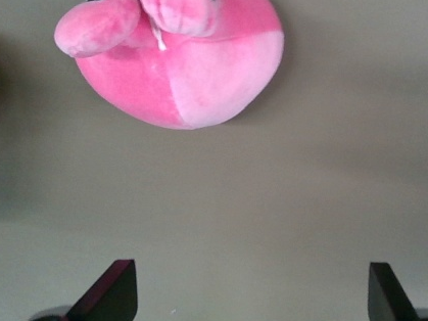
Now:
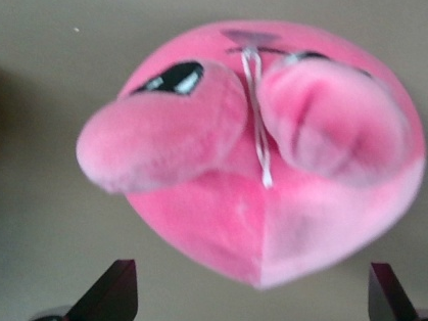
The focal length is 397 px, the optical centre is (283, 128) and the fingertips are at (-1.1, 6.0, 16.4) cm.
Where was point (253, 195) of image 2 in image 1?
[158, 58]
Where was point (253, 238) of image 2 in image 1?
[165, 83]
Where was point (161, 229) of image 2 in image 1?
[119, 101]
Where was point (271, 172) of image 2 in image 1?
[164, 42]
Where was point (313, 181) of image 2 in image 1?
[188, 44]
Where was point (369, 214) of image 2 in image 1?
[237, 66]
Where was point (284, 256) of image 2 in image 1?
[185, 91]
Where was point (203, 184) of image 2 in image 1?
[130, 58]
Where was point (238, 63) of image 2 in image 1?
out of view
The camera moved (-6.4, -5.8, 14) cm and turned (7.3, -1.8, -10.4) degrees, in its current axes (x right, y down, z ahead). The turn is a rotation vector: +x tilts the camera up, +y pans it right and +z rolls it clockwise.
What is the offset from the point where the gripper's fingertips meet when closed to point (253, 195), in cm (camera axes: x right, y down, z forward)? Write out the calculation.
Same point in image 1: (158, 58)
Lens distortion: small
With the camera's turn undone = (158, 58) rotated by (-7.3, 1.8, 10.4) degrees = (183, 90)
Parallax in y = 90 - 195 = -105 px
Pixels from centre = 90 - 128 = -38 px
Depth = (focal length * move down - pixels from centre * move ahead) / parallax = (397 * (-5.8) - (-38) * 14) / (-105) = (-2302.6 - (-532)) / (-105) = -1770.6 / (-105) = 16.9 cm
Right of the camera = (x - centre x) * depth / focal length = (253 - 283) * 16.9 / 397 = -1.3 cm
Down from the camera = (y - centre y) * depth / focal length = (195 - 128) * 16.9 / 397 = 2.9 cm
Offset = (right, down, depth) - fingertips = (-1.3, 2.9, 16.9) - (-1.1, 6.0, 16.4) = (-0.2, -3.1, 0.5) cm
Between the fingers? no
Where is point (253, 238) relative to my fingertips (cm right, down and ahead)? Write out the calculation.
Same point in image 1: (165, 83)
Lens distortion: small
With the camera's turn undone = (165, 83) rotated by (-7.3, 1.8, 10.4) degrees = (185, 115)
Parallax in y = 115 - 238 = -123 px
Pixels from centre = 115 - 128 = -13 px
Depth = (focal length * move down - pixels from centre * move ahead) / parallax = (397 * (-5.8) - (-13) * 14) / (-123) = (-2302.6 - (-182)) / (-123) = -2120.6 / (-123) = 17.2 cm
Right of the camera = (x - centre x) * depth / focal length = (253 - 283) * 17.2 / 397 = -1.3 cm
Down from the camera = (y - centre y) * depth / focal length = (238 - 128) * 17.2 / 397 = 4.8 cm
Offset = (right, down, depth) - fingertips = (-1.3, 4.8, 17.2) - (-1.1, 6.0, 16.4) = (-0.2, -1.2, 0.8) cm
Between the fingers? maybe
